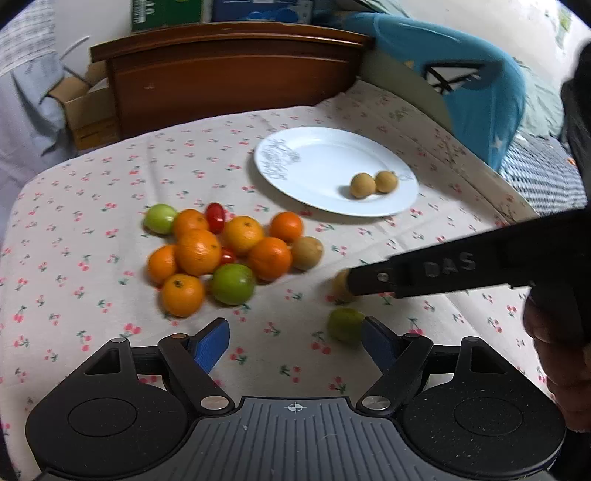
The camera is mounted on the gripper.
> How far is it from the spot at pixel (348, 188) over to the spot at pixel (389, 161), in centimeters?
Straight line: 10.3 centimeters.
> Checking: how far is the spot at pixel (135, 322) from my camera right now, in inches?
Roughly 6.9 inches from the viewpoint.
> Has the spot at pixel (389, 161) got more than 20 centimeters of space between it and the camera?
yes
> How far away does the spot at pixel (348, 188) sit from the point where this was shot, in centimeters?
30.7 centimeters, roughly.
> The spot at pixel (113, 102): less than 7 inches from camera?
no
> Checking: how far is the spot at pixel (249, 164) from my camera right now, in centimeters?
That's 32.0 centimeters.
